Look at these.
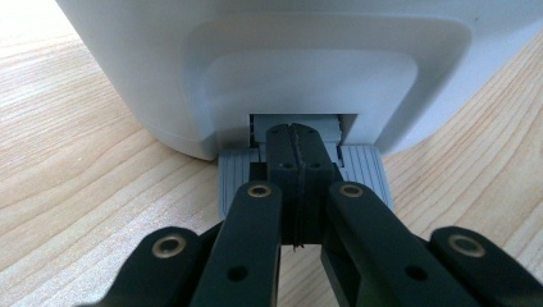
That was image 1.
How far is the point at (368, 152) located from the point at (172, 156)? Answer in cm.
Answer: 8.6 cm
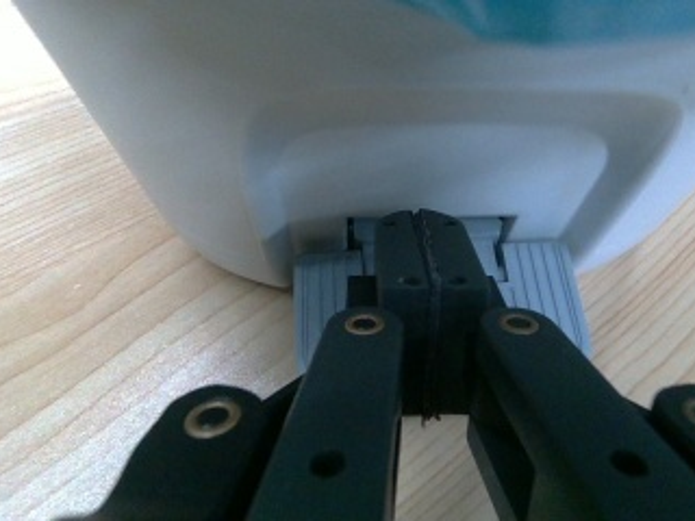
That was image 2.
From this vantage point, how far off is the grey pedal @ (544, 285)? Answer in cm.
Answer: 9.8 cm
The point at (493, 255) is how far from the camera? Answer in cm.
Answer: 10.3 cm
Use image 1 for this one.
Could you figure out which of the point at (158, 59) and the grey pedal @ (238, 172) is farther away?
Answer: the grey pedal @ (238, 172)
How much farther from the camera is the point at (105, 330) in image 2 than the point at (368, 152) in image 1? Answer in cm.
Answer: 2.1 cm
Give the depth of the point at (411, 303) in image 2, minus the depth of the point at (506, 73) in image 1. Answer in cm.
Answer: -8.7 cm
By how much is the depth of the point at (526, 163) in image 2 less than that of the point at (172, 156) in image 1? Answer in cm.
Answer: 3.4 cm
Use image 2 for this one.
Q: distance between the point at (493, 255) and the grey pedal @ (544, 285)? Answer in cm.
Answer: 1.3 cm
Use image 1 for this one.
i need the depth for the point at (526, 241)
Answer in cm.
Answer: 11.3 cm
